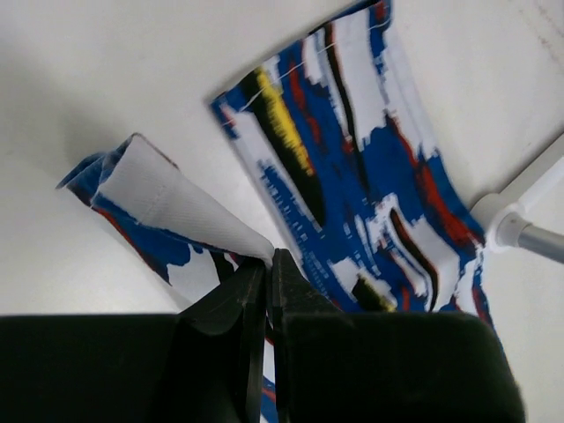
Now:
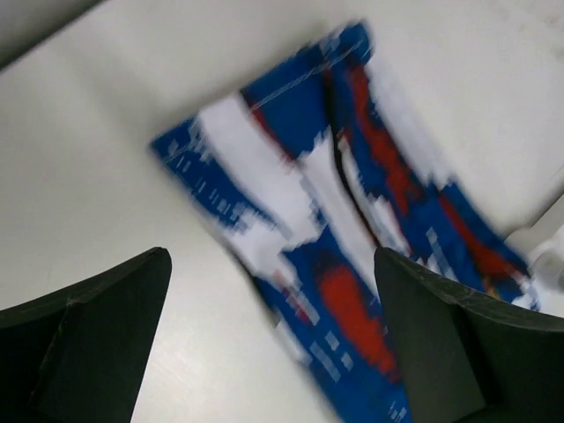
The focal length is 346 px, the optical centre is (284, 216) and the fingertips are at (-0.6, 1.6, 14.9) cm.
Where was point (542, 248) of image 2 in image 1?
[508, 209]
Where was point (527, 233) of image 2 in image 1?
[496, 197]
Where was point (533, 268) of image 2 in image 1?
[495, 230]
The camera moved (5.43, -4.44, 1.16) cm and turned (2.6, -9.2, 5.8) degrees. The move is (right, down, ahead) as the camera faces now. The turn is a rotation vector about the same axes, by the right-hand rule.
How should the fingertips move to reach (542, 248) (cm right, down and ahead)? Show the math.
Match in image 1: (508, 209)
Lens distortion: small
With the camera's turn undone = (508, 209) rotated by (-2.6, 9.2, -5.8) degrees = (595, 196)
Disparity in x = 595 - 542 = 53 px
Pixels from centre = 595 - 284 = 311 px
Depth = (focal length * move right - pixels from centre * move ahead) / disparity = (346 * 5.43 - 311 * 1.16) / 53 = (1878.78 - 360.76) / 53 = 1518.02 / 53 = 28.6 cm
Right of the camera: about 21.6 cm
Down from the camera: about 2.7 cm
From the fingertips = (right, down, depth) - fingertips = (21.6, 2.7, 28.6) - (-0.6, 1.6, 14.9) = (22.2, 1.1, 13.7) cm
Is that point where the fingertips would close? no
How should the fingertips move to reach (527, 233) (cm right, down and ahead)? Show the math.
Match in image 1: (496, 197)
Lens distortion: small
With the camera's turn undone = (496, 197) rotated by (-2.6, 9.2, -5.8) degrees = (578, 184)
Disparity in x = 578 - 527 = 51 px
Pixels from centre = 578 - 284 = 294 px
Depth = (focal length * move right - pixels from centre * move ahead) / disparity = (346 * 5.43 - 294 * 1.16) / 51 = (1878.78 - 341.04) / 51 = 1537.74 / 51 = 30.2 cm
Right of the camera: about 21.5 cm
Down from the camera: about 1.5 cm
From the fingertips = (right, down, depth) - fingertips = (21.5, 1.5, 30.2) - (-0.6, 1.6, 14.9) = (22.1, -0.1, 15.3) cm
Is that point where the fingertips would close? no
